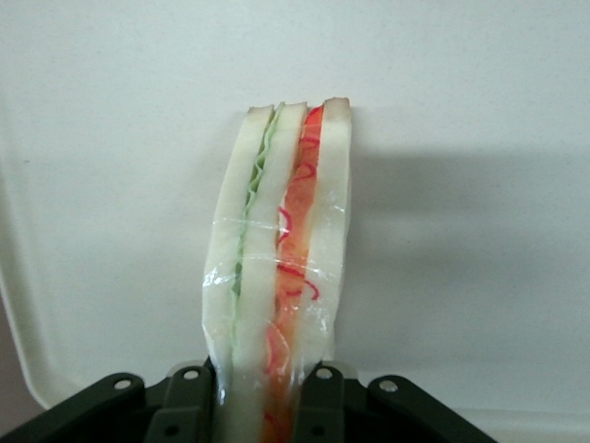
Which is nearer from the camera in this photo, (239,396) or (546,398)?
(239,396)

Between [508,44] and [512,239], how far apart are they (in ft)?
0.309

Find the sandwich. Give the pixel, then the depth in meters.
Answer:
(279, 267), 0.126 meters

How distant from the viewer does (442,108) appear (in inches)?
6.98

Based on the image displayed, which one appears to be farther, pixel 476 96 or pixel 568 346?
pixel 568 346

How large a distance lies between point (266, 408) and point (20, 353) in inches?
8.44

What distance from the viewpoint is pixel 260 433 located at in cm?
11.3

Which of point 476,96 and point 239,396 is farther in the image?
point 476,96

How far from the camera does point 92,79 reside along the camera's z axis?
0.615ft

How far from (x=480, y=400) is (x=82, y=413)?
219 mm

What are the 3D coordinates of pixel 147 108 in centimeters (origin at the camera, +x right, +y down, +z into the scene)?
(-7.4, -5.7, 19.0)

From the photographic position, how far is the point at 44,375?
9.69 inches

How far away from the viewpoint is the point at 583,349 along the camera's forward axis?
8.26 inches

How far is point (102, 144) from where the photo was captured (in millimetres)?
197

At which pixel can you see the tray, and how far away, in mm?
(473, 130), 179 mm

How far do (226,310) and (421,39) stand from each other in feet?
0.472

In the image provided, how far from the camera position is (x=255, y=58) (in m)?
0.178

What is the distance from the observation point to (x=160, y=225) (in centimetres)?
20.9

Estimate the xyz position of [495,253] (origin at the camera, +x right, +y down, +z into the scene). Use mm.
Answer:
(106, 17, 197)
